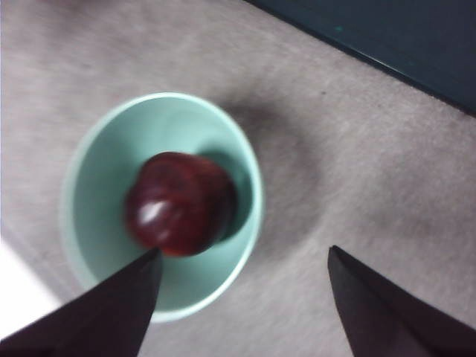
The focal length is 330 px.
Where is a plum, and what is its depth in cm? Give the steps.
Position in the image: (180, 203)
Opposite edges: (135, 180), (224, 228)
Apparent size = sqrt((224 - 135)^2 + (228 - 180)^2) = 101 px
Real size: about 5.7 cm
Distance from the camera = focal length * real size / apparent size = 330 * 5.7 / 101 = 18.6 cm
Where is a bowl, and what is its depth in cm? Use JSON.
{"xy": [88, 171], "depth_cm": 20.9}
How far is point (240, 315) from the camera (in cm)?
21.5
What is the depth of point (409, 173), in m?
0.193
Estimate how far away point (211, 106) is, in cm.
17.6
